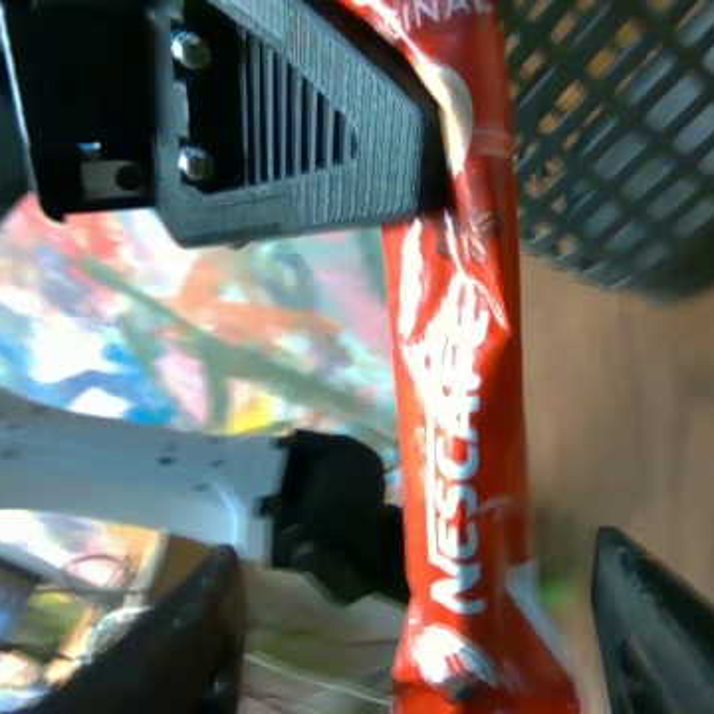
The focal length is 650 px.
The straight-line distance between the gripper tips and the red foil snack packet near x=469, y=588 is 1 centimeter.
